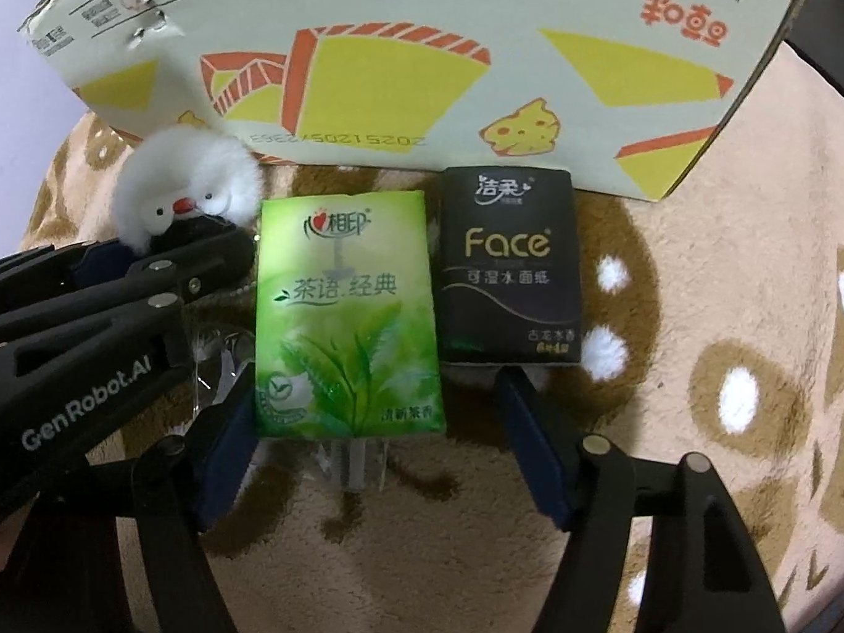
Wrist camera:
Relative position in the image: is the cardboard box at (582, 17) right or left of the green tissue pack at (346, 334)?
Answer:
right
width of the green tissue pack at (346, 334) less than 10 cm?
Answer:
yes
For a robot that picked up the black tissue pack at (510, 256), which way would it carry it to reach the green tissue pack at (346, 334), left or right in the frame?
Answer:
left
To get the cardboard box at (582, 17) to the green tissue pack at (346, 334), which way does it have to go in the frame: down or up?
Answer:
down
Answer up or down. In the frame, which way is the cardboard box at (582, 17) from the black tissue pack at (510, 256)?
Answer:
up
